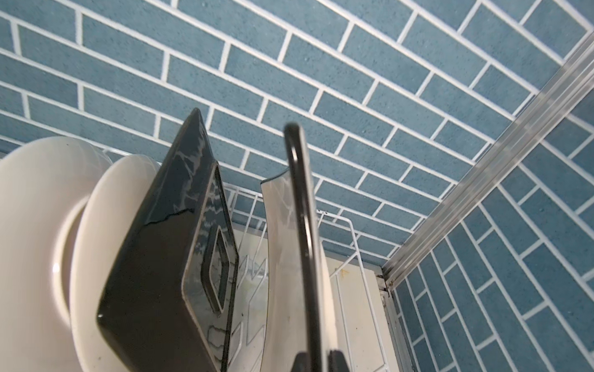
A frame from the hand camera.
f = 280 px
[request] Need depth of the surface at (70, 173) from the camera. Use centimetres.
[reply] 23.1 centimetres
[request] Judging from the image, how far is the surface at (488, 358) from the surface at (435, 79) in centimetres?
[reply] 37.6 centimetres
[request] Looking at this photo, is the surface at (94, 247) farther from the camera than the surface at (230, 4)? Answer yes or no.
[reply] No
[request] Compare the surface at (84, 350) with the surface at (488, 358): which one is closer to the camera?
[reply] The surface at (84, 350)
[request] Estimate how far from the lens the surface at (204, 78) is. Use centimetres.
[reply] 38.2 centimetres
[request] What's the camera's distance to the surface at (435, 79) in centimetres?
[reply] 39.1 centimetres
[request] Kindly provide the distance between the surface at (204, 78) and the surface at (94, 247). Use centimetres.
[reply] 25.2 centimetres
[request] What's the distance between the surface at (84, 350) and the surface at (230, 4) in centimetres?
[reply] 33.2 centimetres
